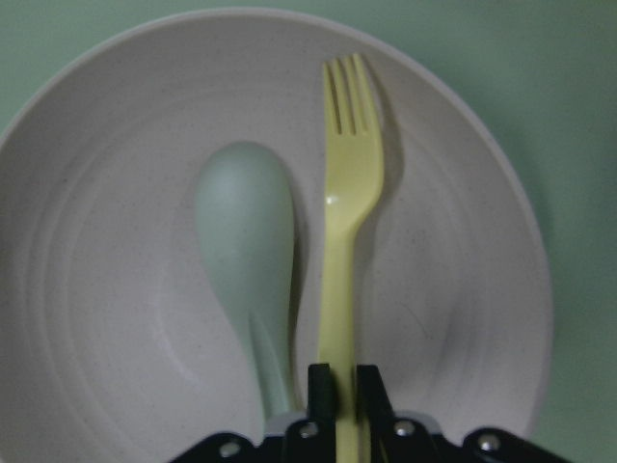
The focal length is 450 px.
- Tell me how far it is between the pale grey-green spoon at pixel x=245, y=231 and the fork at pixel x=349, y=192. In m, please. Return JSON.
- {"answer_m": 0.038}
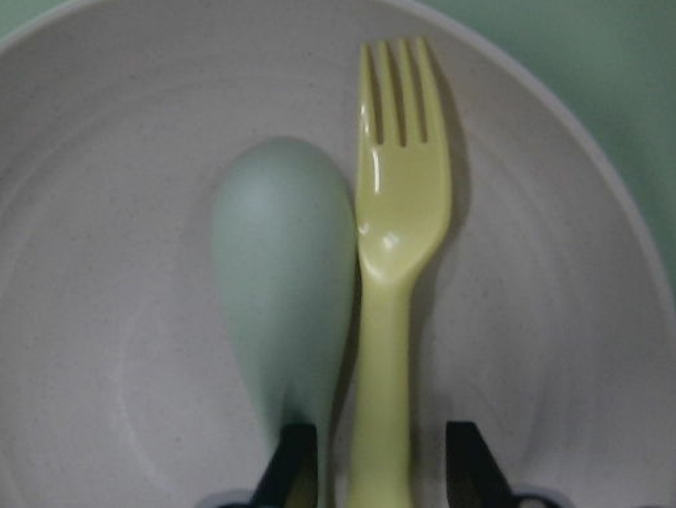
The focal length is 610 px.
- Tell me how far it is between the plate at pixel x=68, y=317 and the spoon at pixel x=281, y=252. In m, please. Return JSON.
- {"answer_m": 0.063}
